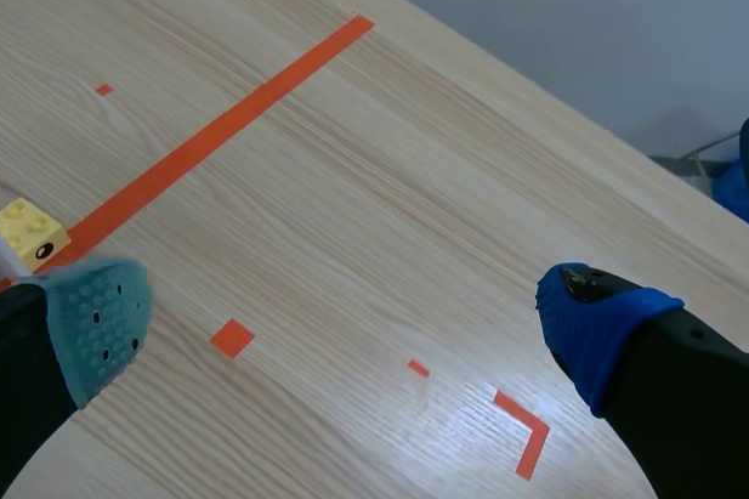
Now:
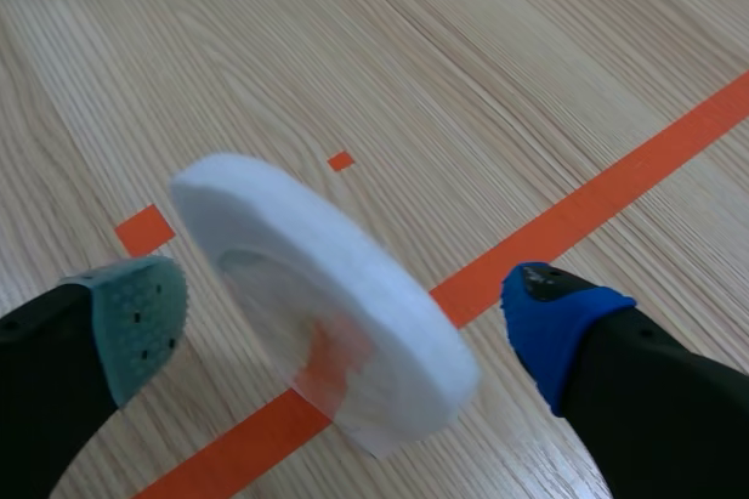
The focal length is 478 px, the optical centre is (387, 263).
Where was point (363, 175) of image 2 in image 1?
[121, 96]
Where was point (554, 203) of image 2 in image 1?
[241, 99]
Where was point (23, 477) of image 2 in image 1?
on the gripper
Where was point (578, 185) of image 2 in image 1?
[255, 87]
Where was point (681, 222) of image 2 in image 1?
[316, 100]
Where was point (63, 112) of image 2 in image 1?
out of view
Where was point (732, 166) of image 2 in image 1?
[341, 70]
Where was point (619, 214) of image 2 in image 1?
[281, 100]
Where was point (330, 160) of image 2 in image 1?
[97, 90]
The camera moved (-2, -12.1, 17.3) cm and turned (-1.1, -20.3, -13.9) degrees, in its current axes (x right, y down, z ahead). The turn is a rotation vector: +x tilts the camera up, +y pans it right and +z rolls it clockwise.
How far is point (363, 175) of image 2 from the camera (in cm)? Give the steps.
Same point in image 1: (121, 96)
Lens distortion: small
Corrected for the turn = (121, 96) rotated by (1.1, 20.3, 13.9) degrees = (353, 69)
Parallax in y = 69 - 175 = -106 px
Pixels from centre = 69 - 263 = -194 px
Depth = (focal length * move down - pixels from centre * move ahead) / parallax = (478 * (-12.1) - (-194) * 17.3) / (-106) = (-5783.8 - (-3356.2)) / (-106) = -2427.6 / (-106) = 22.9 cm
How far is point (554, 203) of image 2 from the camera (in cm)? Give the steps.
Same point in image 1: (241, 99)
Lens distortion: small
Corrected for the turn = (241, 99) rotated by (1.1, 20.3, 13.9) degrees = (456, 84)
Parallax in y = 84 - 203 = -119 px
Pixels from centre = 84 - 263 = -179 px
Depth = (focal length * move down - pixels from centre * move ahead) / parallax = (478 * (-12.1) - (-179) * 17.3) / (-119) = (-5783.8 - (-3096.7)) / (-119) = -2687.1 / (-119) = 22.6 cm
